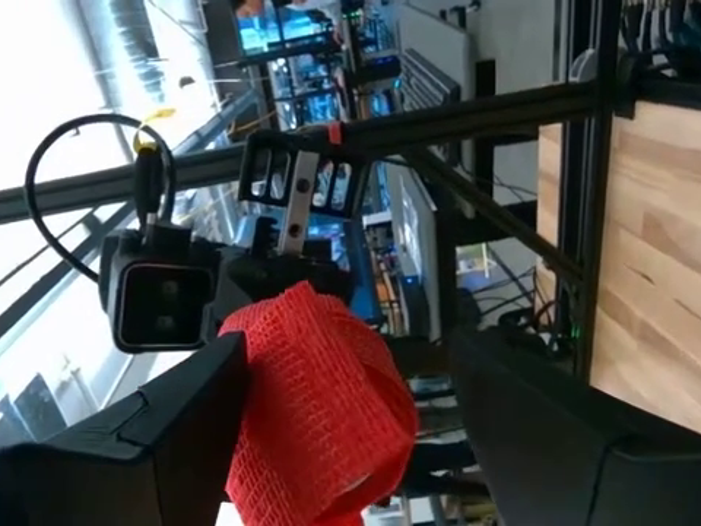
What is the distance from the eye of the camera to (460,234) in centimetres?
105.1

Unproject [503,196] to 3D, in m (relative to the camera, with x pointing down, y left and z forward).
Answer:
(-0.144, -0.327, 1.054)

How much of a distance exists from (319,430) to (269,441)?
0.011m

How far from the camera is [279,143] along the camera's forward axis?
0.206 metres

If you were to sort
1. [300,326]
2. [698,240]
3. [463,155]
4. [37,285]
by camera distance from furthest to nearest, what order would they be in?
[37,285] > [463,155] > [698,240] > [300,326]

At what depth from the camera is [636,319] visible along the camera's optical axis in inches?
22.72

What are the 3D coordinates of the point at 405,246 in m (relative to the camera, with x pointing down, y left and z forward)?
(-0.049, -0.155, 1.396)

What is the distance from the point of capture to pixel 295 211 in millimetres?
212

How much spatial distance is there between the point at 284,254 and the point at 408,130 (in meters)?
0.367

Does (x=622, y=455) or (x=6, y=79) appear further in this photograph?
(x=6, y=79)

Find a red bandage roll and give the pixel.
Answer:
(316, 402)

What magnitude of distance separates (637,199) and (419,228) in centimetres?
61.0

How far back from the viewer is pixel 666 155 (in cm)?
48.3

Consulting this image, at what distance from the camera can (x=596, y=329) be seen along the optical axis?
0.669 meters

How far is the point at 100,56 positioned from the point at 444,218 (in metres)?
3.850

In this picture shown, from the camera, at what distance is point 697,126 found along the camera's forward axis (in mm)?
440

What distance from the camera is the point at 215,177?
1.706ft

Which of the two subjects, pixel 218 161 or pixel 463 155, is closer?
pixel 218 161
